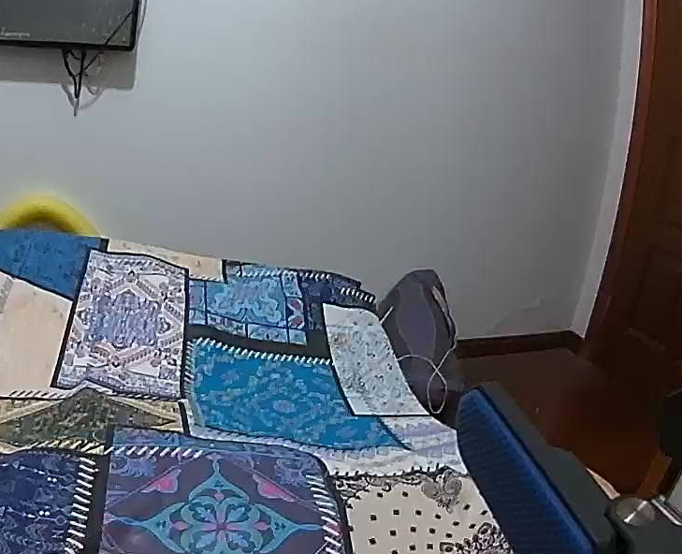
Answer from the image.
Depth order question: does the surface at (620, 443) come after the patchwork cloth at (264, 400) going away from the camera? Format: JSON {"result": true}
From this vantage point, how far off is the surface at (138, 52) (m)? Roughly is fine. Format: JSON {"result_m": 1.4}
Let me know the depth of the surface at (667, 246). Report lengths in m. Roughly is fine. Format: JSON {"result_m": 1.9}
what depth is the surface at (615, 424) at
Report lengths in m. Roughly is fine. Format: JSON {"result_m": 1.9}
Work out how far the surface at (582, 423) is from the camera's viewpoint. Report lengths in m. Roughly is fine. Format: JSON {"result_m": 1.9}
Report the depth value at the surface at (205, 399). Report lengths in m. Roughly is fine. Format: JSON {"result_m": 0.7}
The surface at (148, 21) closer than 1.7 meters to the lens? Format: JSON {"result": true}
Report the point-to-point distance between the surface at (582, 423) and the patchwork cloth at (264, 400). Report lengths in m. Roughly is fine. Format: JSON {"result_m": 1.6}
